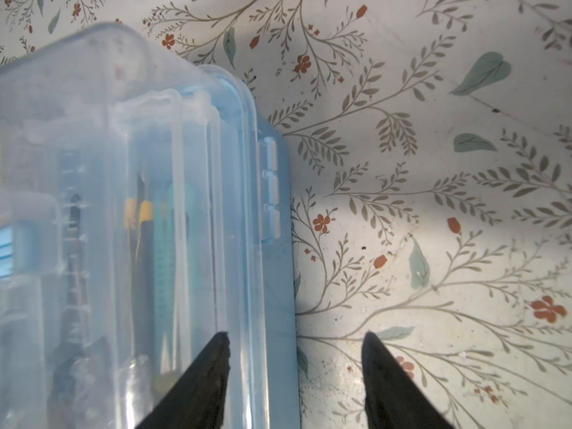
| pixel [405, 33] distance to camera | 15.5 cm |
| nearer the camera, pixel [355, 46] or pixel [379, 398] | Pixel [379, 398] |
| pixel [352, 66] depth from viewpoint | 16.8 cm |
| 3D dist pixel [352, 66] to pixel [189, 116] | 12.9 cm |
